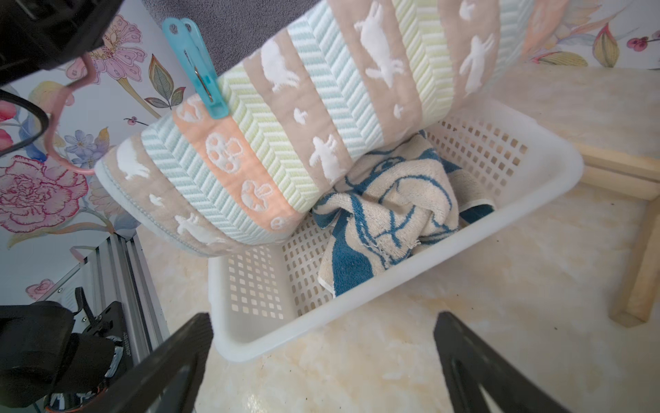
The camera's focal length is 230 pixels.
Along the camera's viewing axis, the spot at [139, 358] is 348 mm out.
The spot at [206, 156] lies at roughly 163 mm from the camera.
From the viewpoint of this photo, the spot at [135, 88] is 500 mm away.
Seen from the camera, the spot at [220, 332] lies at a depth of 206 mm.
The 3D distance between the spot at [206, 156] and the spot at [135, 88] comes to 506 mm.
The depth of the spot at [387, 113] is 168 mm.
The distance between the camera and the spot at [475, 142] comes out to 276 mm.
